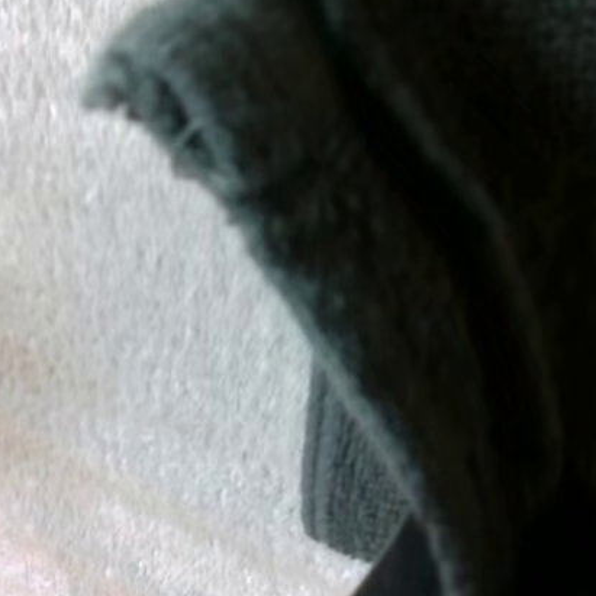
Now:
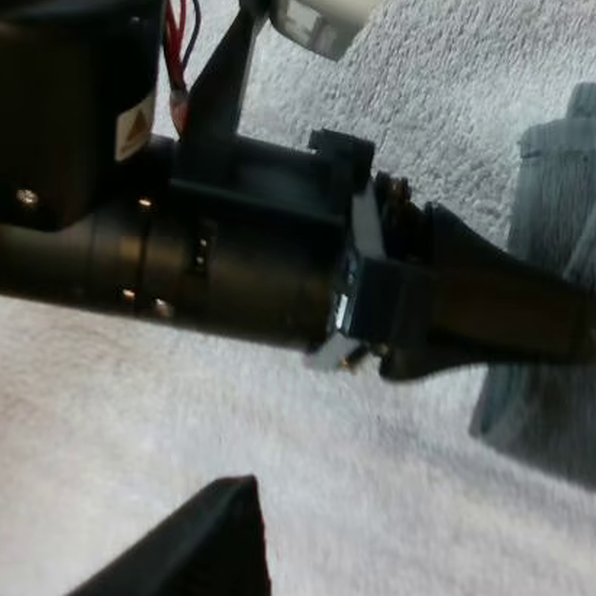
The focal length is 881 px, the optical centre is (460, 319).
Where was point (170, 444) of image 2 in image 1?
[14, 514]
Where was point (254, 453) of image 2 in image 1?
[101, 524]
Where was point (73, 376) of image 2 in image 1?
out of view
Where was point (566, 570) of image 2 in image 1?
out of view
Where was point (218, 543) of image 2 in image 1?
on the gripper
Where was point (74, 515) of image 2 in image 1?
out of view
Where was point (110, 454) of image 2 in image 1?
out of view
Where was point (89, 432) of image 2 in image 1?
out of view
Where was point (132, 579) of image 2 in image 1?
on the gripper
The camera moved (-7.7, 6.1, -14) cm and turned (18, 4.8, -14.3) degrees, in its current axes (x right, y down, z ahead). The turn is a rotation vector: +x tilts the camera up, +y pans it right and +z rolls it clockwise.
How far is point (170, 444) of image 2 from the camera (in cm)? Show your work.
In image 1: (14, 514)
Lens distortion: small
With the camera's turn undone = (14, 514) rotated by (-18, -4.8, 14.3) degrees = (-219, 699)
Disparity in x = -219 - 170 = -389 px
Pixels from centre = -219 - 460 = -679 px
Depth = (focal length * move right - pixels from centre * move ahead) / disparity = (881 * (-7.7) - (-679) * (-14)) / (-389) = (-6783.7 - 9506) / (-389) = -16289.7 / (-389) = 41.9 cm
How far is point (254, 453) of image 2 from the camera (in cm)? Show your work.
In image 1: (101, 524)
Lens distortion: small
With the camera's turn undone = (101, 524) rotated by (-18, -4.8, 14.3) degrees = (-123, 736)
Disparity in x = -123 - 254 = -377 px
Pixels from centre = -123 - 460 = -583 px
Depth = (focal length * move right - pixels from centre * move ahead) / disparity = (881 * (-7.7) - (-583) * (-14)) / (-377) = (-6783.7 - 8162) / (-377) = -14945.7 / (-377) = 39.6 cm
